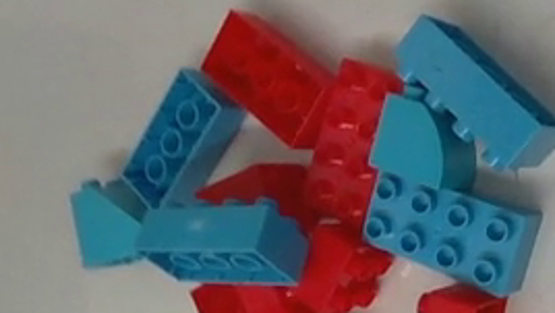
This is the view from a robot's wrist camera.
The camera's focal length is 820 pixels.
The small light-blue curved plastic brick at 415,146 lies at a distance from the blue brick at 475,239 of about forty-one millimetres.
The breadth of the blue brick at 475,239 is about thirty millimetres.
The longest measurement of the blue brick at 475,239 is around sixty-five millimetres.
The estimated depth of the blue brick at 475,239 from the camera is three hundred two millimetres.
